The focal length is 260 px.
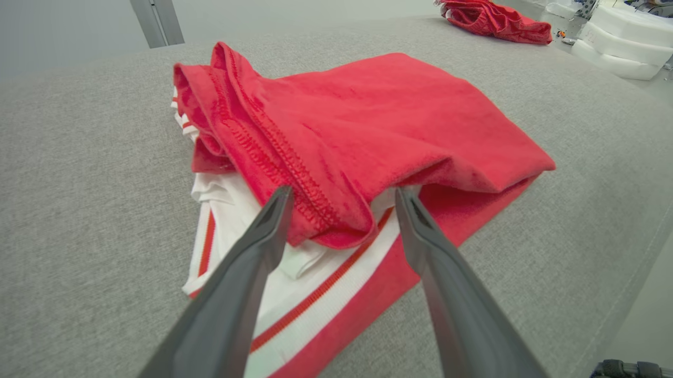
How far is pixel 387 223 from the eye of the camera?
0.426 ft

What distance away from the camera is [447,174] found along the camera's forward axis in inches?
4.72

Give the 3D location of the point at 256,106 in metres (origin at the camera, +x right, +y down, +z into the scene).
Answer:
(-0.039, -0.037, 0.126)

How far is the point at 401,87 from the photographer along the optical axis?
0.181 metres

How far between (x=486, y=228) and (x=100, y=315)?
20.3 cm

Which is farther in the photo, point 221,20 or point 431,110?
point 221,20

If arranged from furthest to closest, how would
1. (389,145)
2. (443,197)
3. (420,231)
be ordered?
(443,197) > (389,145) > (420,231)

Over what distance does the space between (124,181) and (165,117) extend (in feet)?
0.210

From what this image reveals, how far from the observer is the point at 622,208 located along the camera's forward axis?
0.607 ft

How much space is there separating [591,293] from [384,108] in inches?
6.51

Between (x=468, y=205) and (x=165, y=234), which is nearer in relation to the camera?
(x=165, y=234)

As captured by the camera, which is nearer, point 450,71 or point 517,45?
point 450,71

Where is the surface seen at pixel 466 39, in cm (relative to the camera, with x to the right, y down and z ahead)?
(19.3, -21.3, 37.6)

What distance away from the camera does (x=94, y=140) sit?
0.169 meters

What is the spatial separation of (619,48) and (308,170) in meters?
1.876

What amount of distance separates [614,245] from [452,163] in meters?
0.153

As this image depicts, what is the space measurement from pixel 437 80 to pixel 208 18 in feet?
2.022

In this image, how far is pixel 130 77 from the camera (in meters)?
0.232

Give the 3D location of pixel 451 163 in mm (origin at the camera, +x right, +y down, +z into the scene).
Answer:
(53, -8, 117)

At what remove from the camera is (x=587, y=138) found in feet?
0.759

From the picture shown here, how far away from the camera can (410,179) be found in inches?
4.58

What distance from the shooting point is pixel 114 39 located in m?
0.503

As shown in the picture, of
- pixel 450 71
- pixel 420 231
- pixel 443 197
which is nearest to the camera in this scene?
pixel 420 231
